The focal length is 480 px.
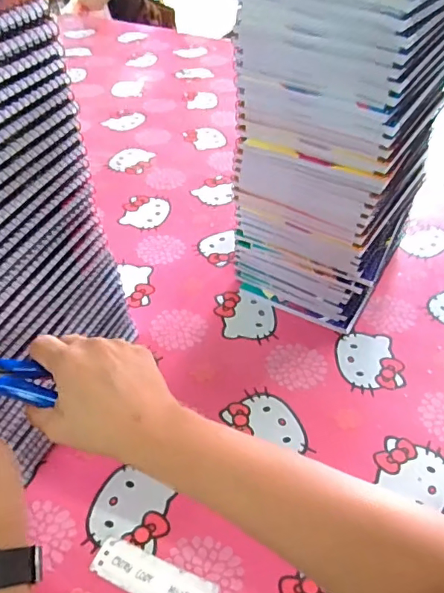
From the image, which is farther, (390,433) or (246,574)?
(390,433)

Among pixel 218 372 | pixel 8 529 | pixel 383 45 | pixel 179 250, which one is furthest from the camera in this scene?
pixel 179 250

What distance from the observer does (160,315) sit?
595 mm

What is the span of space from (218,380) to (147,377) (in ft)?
0.664

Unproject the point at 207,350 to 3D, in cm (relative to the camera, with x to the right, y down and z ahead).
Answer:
(-1.6, 6.3, 55.5)

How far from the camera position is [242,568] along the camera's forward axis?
0.389 metres

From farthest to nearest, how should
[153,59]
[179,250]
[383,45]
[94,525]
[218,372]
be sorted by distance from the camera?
[153,59] → [179,250] → [218,372] → [94,525] → [383,45]

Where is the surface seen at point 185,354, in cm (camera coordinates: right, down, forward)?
(-4.1, 6.7, 55.1)

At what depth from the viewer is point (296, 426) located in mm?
479

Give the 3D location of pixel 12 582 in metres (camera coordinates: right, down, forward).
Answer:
(-0.129, 0.175, 0.295)

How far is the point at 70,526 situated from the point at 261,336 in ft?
0.914

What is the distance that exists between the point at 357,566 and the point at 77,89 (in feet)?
3.490

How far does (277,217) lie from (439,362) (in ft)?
0.804

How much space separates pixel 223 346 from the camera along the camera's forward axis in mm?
559

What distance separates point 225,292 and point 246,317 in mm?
50

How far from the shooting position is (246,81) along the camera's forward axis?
18.16 inches

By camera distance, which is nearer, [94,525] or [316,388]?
[94,525]

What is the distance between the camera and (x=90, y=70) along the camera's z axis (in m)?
1.127

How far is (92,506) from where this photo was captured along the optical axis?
1.426 feet

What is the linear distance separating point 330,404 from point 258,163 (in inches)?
10.21

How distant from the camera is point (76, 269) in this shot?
1.449 feet

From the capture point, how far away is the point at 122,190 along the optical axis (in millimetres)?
783

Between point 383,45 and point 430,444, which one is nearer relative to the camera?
point 383,45
